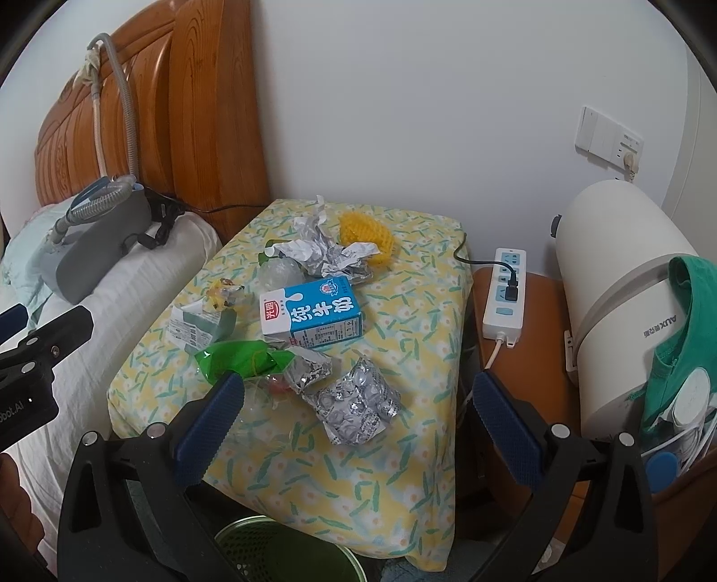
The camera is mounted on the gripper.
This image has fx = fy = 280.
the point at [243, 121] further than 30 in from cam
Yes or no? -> no
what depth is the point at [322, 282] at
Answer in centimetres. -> 31.9
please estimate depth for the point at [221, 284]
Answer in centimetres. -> 30.1
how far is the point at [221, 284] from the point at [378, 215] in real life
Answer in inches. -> 12.6
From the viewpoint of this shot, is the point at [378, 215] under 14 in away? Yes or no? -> no
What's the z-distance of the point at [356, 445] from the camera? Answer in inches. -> 8.9
